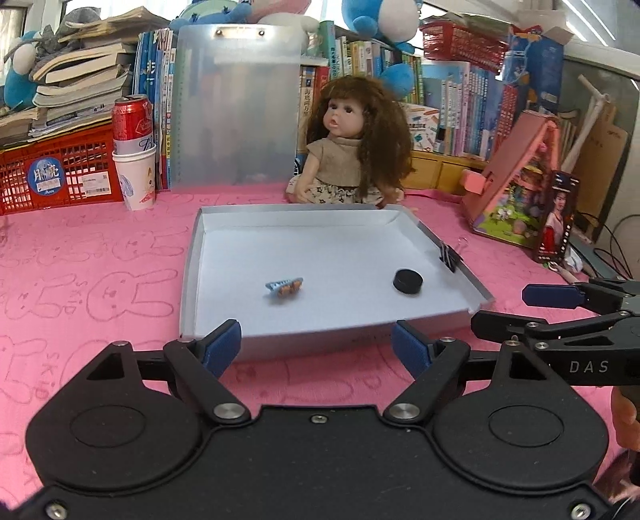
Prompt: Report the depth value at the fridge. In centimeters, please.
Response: not in this picture

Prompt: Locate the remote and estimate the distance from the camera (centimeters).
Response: no remote in view

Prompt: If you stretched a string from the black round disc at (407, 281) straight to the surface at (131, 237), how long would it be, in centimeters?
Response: 36.5

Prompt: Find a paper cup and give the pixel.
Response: (133, 159)

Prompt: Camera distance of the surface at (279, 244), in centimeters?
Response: 37.7

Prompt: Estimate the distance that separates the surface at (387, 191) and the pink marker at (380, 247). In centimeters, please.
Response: not in the image

